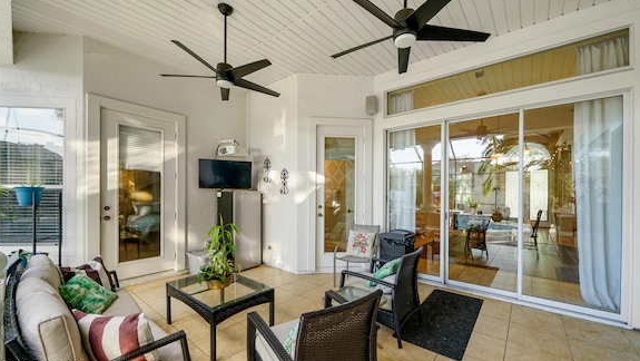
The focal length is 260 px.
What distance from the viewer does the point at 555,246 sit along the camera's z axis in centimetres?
291

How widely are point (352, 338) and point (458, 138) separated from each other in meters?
3.14

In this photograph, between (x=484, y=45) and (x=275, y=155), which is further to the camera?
(x=275, y=155)

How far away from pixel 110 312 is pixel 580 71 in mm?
4947

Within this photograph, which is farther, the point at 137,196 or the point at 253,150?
the point at 253,150

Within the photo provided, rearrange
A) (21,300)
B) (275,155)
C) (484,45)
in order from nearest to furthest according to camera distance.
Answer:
(21,300) < (484,45) < (275,155)

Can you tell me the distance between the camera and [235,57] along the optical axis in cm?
387

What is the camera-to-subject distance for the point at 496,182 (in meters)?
3.31

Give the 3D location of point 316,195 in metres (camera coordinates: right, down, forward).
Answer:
(-0.04, 0.25, 4.30)

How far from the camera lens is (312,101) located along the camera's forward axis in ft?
14.1

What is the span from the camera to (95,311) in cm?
206

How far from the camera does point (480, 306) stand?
2957mm

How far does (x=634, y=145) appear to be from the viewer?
7.80 ft

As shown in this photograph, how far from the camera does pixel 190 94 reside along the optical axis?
443 cm

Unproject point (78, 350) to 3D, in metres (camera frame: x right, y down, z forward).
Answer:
(-1.13, 0.80, 1.30)

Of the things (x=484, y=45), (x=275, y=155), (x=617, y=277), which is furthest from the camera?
(x=275, y=155)

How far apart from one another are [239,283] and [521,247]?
330 centimetres

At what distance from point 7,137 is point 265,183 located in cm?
311

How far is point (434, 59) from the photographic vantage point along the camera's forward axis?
144 inches

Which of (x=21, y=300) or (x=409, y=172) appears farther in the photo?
(x=409, y=172)

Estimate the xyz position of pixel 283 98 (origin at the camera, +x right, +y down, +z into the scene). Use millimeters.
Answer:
(-602, -1377, 4524)

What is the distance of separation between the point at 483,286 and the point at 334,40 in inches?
147

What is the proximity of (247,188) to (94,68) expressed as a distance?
8.35 feet
